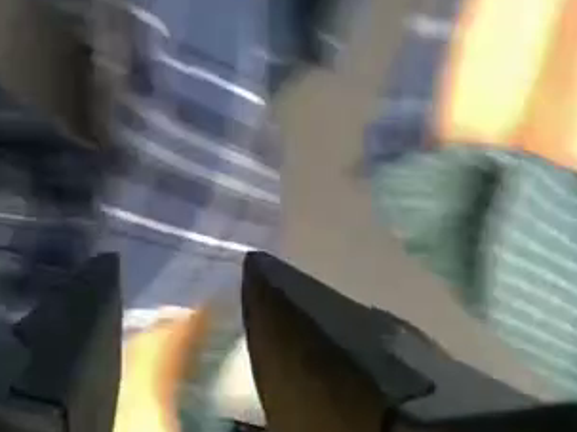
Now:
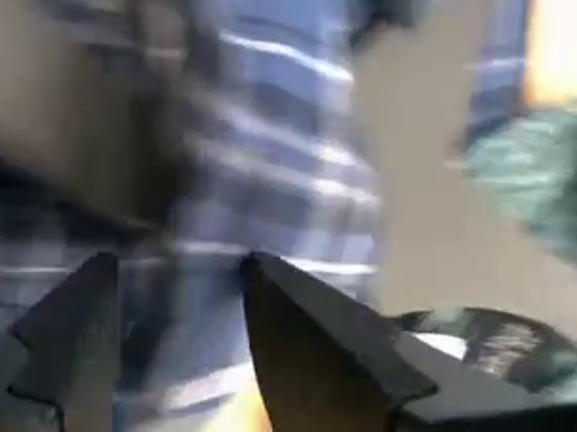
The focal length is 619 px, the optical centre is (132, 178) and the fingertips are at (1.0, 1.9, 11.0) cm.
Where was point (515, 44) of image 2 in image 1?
[427, 91]
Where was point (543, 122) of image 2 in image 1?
[442, 159]
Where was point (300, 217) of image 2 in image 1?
[206, 202]
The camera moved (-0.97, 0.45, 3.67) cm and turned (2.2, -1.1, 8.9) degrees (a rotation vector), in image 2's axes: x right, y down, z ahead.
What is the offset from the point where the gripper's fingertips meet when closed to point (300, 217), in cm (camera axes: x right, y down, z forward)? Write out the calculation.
Same point in image 1: (206, 202)
Lens distortion: small
With the camera's turn undone = (206, 202) rotated by (-2.2, 1.1, -8.9) degrees = (223, 213)
Parallax in x = 223 - 300 = -77 px
Pixels from centre = 223 - 132 = 91 px
Depth = (focal length * move right - pixels from centre * move ahead) / parallax = (619 * (-0.97) - 91 * 3.67) / (-77) = (-600.43 - 333.97) / (-77) = -934.4 / (-77) = 12.1 cm
Right of the camera = (x - centre x) * depth / focal length = (300 - 132) * 12.1 / 619 = 3.3 cm
Down from the camera = (y - centre y) * depth / focal length = (217 - 178) * 12.1 / 619 = 0.8 cm
Offset = (right, down, depth) - fingertips = (3.3, 0.8, 12.1) - (1.0, 1.9, 11.0) = (2.3, -1.1, 1.1) cm
Between the fingers? maybe
